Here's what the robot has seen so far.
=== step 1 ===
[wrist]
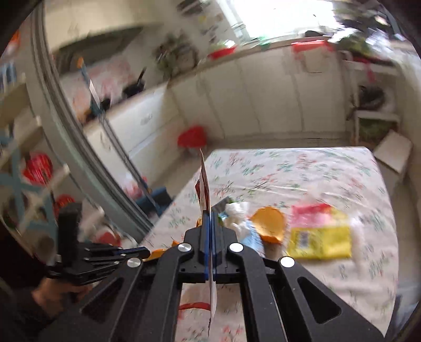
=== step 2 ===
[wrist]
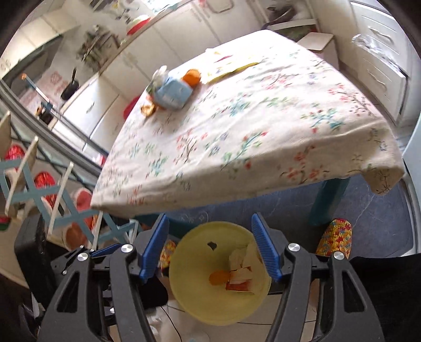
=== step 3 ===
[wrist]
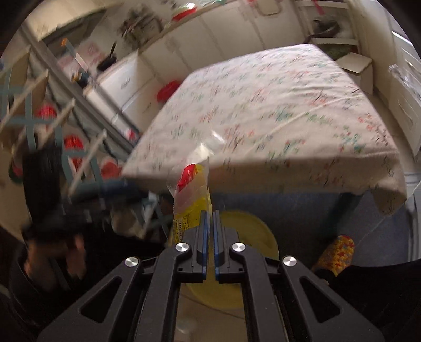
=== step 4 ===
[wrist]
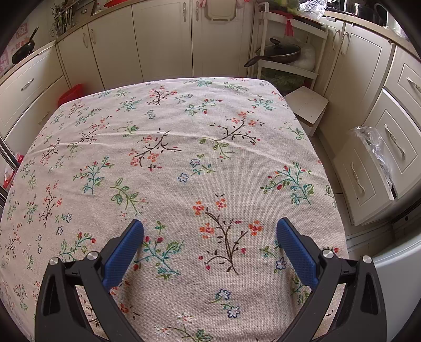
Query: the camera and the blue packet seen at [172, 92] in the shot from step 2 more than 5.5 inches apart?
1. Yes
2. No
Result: 1
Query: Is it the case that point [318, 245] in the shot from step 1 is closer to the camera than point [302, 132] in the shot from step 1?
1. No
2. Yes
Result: 2
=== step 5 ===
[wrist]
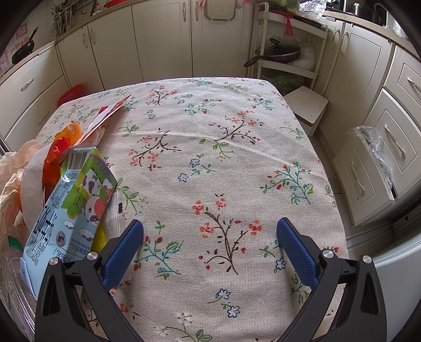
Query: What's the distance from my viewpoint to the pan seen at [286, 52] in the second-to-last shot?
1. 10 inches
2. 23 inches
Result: 2
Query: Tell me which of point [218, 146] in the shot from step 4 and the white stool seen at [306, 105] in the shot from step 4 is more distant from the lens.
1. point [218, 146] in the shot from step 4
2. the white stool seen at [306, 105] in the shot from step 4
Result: 2
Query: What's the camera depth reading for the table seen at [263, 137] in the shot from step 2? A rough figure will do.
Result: 5 inches.
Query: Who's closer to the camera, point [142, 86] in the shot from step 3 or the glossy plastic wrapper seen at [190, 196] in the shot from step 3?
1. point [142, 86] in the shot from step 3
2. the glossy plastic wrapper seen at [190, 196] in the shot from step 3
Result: 2
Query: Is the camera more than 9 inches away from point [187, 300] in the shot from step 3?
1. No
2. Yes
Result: 2
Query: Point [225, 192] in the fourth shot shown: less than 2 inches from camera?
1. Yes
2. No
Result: 2
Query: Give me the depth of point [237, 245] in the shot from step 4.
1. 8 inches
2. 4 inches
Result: 2
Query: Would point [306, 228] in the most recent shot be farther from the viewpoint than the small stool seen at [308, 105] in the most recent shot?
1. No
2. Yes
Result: 1
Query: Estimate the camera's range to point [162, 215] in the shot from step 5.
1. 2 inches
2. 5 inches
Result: 2
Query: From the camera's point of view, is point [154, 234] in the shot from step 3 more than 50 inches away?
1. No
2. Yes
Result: 1
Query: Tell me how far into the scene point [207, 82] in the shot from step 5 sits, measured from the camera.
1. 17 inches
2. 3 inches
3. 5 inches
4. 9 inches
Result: 4
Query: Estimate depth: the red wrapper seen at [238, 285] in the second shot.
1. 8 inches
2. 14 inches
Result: 2
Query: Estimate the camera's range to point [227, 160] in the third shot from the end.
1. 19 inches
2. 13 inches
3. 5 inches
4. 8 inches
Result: 4
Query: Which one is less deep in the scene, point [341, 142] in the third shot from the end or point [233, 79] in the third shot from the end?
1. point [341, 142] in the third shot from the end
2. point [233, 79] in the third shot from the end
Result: 1
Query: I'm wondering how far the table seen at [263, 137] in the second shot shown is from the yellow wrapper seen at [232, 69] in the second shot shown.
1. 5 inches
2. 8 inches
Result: 2
